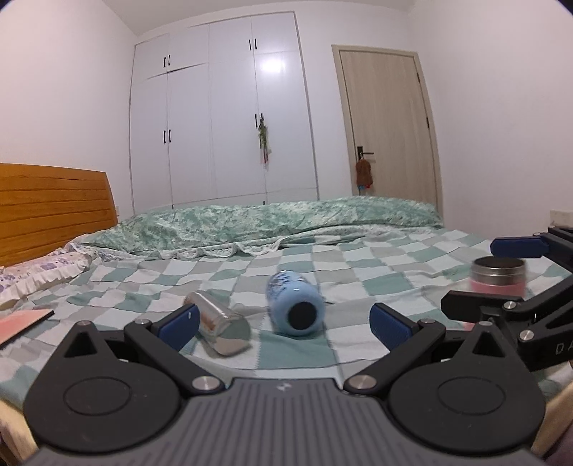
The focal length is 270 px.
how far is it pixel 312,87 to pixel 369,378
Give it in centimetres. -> 248.6 cm.
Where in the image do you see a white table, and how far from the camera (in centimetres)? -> Not in frame.
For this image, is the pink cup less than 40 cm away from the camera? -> Yes.
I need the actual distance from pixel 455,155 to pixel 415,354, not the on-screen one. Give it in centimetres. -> 253.5 cm.
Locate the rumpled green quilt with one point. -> 279,224
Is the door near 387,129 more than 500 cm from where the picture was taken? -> No.
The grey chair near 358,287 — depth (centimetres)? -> No grey chair visible.
